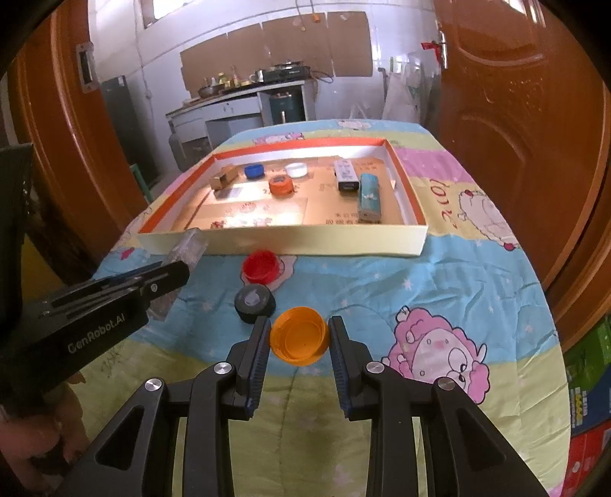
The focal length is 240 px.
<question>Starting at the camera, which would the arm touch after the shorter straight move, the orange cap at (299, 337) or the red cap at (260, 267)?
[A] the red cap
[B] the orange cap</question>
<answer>B</answer>
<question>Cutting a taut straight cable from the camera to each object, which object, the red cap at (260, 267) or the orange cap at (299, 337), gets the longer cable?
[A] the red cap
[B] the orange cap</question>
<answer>A</answer>
